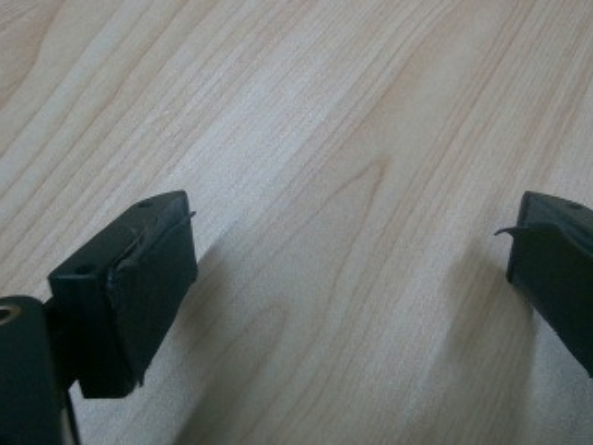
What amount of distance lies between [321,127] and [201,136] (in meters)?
0.04

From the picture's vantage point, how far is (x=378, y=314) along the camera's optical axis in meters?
0.10

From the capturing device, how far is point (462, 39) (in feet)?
0.44

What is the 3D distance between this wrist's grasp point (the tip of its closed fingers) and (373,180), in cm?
1.5

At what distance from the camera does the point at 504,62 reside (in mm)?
129

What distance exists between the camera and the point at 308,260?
105 millimetres

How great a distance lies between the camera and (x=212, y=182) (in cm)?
11.5

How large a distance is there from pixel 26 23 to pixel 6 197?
0.07 meters

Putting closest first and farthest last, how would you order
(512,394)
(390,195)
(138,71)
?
1. (512,394)
2. (390,195)
3. (138,71)

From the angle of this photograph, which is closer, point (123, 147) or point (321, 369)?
point (321, 369)

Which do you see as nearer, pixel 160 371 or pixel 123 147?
pixel 160 371

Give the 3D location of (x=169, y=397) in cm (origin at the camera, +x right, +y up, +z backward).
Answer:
(-2.9, -4.0, -9.3)

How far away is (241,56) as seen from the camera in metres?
0.13

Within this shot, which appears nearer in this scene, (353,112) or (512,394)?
(512,394)

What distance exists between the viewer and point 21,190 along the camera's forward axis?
11.7 cm

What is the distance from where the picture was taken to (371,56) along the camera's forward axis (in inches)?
5.21

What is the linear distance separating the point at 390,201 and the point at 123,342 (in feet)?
0.24

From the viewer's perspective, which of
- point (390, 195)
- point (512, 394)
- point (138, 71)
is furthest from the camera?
point (138, 71)

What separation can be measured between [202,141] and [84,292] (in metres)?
0.07

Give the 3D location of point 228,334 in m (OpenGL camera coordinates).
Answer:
(-0.016, -0.027, -0.098)

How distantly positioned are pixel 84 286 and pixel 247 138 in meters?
0.07

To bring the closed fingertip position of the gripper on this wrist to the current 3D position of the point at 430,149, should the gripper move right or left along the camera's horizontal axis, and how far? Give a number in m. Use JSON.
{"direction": "right", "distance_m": 0.023}

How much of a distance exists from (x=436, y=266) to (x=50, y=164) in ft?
0.37

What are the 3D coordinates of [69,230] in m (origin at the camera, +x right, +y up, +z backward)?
(-0.060, -0.002, -0.111)

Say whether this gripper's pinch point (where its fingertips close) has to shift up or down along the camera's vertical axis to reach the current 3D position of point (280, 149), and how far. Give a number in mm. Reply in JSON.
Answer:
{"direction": "up", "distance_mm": 24}

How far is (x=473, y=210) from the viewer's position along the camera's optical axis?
0.11 m

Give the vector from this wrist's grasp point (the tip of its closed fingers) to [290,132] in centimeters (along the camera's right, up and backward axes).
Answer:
(-1.9, 2.9, -1.0)
